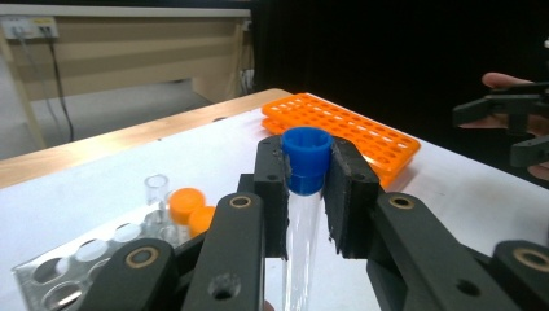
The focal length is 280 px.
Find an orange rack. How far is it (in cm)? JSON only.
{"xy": [387, 148], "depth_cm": 41.2}
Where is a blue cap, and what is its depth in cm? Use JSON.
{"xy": [306, 140], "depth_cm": 12.7}
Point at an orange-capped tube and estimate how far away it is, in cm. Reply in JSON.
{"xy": [201, 217], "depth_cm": 15.1}
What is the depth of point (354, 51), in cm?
121.2
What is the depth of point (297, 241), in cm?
12.0
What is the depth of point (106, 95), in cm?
211.1
